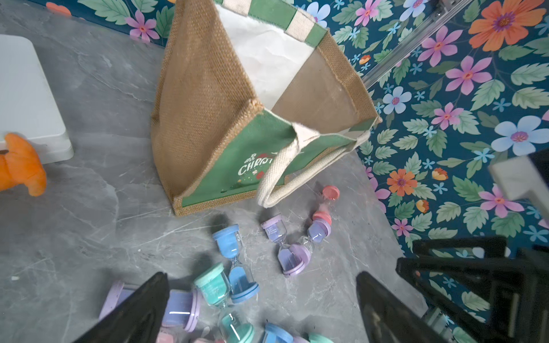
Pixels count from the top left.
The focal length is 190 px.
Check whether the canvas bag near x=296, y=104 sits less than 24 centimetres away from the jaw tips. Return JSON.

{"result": false}

